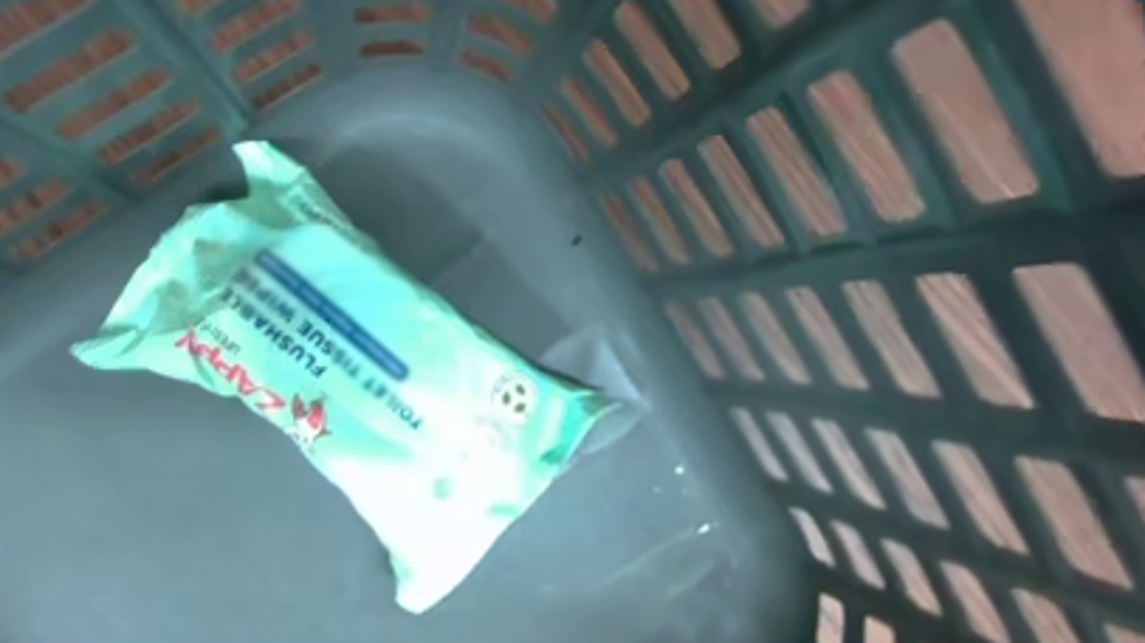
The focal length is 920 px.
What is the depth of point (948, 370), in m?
0.152
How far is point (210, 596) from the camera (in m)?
0.274
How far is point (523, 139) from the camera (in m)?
0.262
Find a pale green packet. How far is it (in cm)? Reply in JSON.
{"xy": [348, 399], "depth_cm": 23.5}
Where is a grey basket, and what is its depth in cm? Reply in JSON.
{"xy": [1019, 351], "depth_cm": 13.2}
